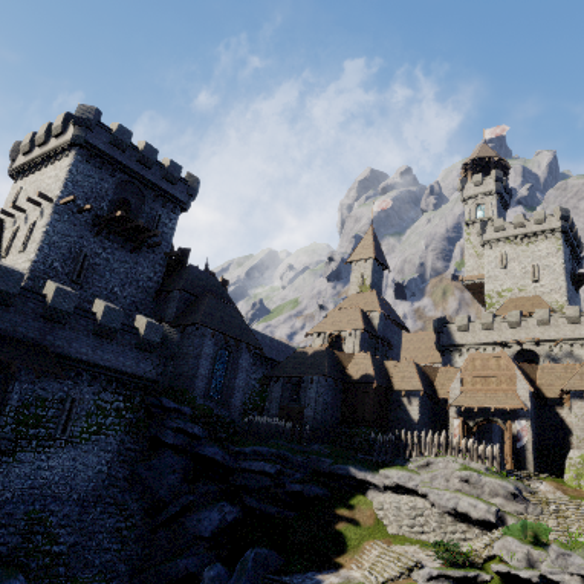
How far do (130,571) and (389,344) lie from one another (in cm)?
3197

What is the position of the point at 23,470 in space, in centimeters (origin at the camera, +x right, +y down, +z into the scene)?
(-1350, 892, 2641)

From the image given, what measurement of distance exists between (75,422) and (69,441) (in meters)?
0.98

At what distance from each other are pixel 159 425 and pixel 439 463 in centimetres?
1817

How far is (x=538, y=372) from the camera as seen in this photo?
4104 centimetres

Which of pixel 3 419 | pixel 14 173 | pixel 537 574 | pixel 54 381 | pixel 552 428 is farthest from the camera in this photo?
pixel 14 173

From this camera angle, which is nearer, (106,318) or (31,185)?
(106,318)

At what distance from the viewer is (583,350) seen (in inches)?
1934

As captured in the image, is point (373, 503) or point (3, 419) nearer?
point (3, 419)

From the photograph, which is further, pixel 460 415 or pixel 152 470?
pixel 460 415

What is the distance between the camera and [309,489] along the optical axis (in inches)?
1324

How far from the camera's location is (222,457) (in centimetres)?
3329

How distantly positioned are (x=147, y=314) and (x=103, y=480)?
1350 centimetres

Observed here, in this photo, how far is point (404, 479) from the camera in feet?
107

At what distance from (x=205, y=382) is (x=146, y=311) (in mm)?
8179

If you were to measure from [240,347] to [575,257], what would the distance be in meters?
51.0

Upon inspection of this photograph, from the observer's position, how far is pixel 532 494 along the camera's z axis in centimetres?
3132

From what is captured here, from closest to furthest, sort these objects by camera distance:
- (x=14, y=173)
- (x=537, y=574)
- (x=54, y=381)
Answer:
(x=537, y=574) → (x=54, y=381) → (x=14, y=173)

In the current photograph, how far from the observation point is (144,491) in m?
31.0

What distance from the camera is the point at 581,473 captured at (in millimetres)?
32939

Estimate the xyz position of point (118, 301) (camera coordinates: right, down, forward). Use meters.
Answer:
(-12.84, 0.59, 37.69)

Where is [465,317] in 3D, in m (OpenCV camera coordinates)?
(20.87, 2.85, 57.42)

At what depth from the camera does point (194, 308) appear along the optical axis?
1502 inches
